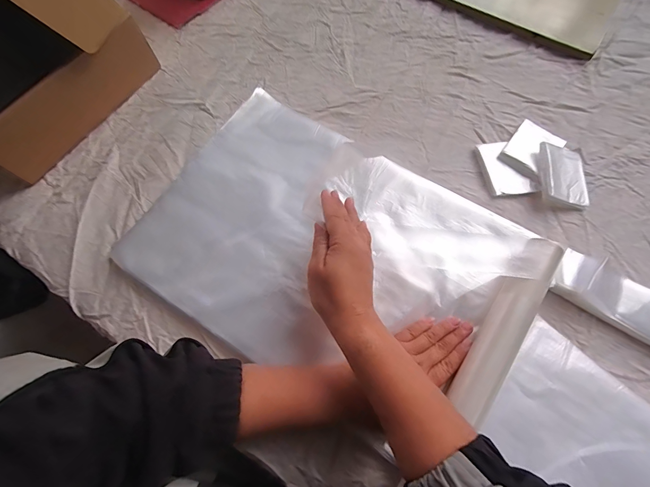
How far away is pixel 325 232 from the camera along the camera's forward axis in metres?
0.328

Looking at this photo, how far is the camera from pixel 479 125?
478 millimetres

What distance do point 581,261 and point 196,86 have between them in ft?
1.867

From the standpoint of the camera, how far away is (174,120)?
0.482 metres

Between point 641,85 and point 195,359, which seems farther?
point 641,85

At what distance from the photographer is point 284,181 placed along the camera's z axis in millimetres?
432

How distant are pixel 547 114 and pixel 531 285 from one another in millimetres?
291

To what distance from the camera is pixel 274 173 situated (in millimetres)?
435

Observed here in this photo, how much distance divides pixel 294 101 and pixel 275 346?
354mm

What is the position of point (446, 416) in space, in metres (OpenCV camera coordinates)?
(0.089, 0.126, 0.239)

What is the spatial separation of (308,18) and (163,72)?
25.4 cm

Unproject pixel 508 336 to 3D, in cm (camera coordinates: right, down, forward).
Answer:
(18.6, 9.4, 33.3)

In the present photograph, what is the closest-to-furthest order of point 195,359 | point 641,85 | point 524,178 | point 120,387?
point 120,387 → point 195,359 → point 524,178 → point 641,85

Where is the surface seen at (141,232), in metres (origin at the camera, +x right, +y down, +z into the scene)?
(-0.231, -0.014, 0.414)

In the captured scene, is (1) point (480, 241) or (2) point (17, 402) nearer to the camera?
(2) point (17, 402)

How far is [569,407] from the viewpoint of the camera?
1.097ft

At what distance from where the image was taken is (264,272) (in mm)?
387

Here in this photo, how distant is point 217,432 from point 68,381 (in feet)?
0.367

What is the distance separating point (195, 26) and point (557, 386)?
71.9 centimetres

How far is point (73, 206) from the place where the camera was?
0.439 meters

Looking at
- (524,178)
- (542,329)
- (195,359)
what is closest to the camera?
(195,359)

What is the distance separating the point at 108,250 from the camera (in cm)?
41.3

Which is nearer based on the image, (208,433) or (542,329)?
(208,433)
